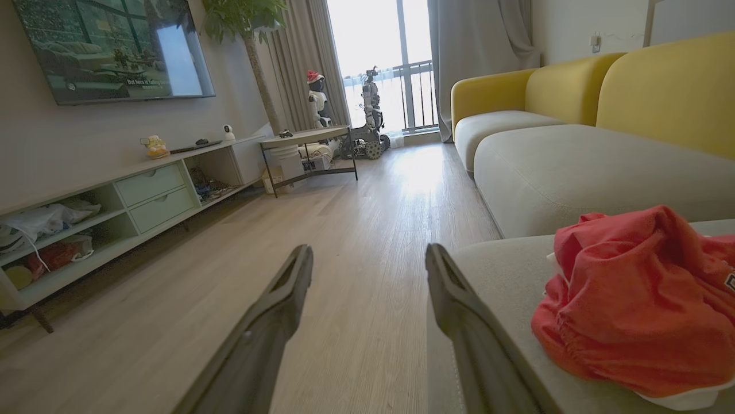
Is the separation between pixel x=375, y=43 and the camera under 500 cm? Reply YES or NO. YES
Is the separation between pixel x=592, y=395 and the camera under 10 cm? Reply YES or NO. NO
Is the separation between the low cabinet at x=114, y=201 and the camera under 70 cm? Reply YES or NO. NO
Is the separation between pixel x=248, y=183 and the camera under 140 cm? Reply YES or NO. NO
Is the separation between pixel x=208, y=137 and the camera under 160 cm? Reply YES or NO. NO
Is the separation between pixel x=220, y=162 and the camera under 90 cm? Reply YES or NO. NO
